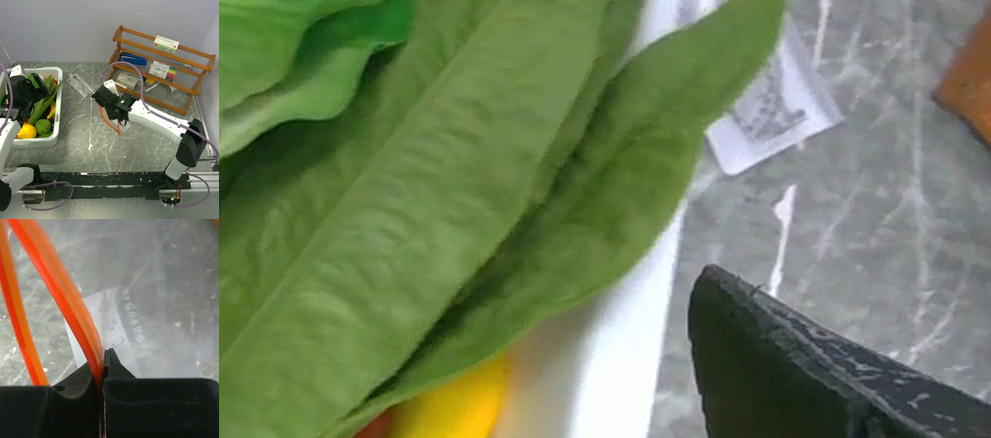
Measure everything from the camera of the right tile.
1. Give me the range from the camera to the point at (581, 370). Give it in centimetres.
roughly 23.6cm
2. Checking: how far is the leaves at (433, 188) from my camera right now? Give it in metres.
roughly 0.194m
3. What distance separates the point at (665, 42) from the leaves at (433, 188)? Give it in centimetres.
roughly 9.1cm
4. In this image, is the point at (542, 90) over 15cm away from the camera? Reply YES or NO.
YES
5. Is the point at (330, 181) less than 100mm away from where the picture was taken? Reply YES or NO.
NO
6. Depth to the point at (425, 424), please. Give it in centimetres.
roughly 25.4cm
